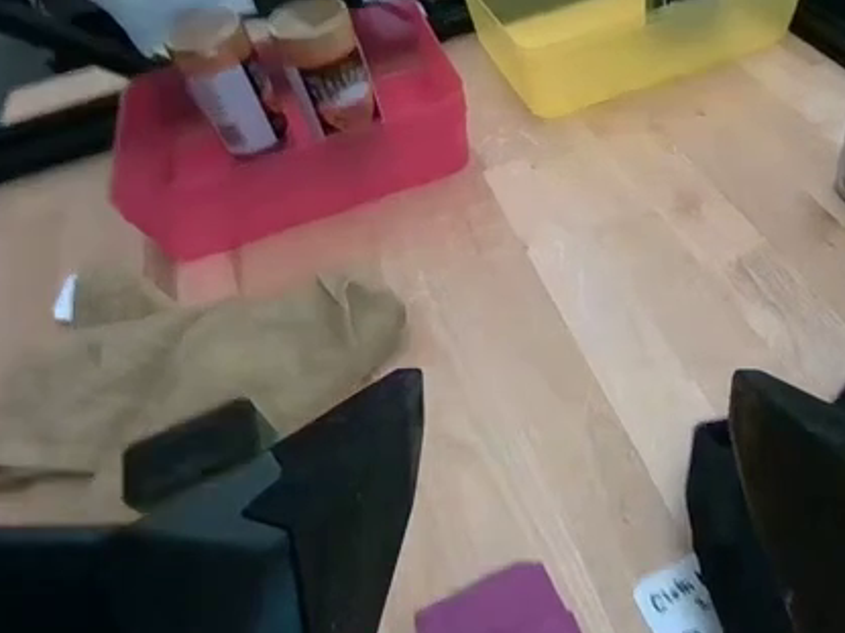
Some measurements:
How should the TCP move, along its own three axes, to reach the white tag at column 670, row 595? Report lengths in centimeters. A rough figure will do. Move the gripper 6 centimeters to the right, 17 centimeters down and 13 centimeters forward.
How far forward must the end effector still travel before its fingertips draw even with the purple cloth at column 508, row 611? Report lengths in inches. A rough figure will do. ~4 inches.
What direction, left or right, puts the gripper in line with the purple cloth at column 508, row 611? Left.
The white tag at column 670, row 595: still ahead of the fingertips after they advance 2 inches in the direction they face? Yes.
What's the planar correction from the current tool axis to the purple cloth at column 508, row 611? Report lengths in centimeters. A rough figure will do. Left: 1 centimeter, down: 17 centimeters.
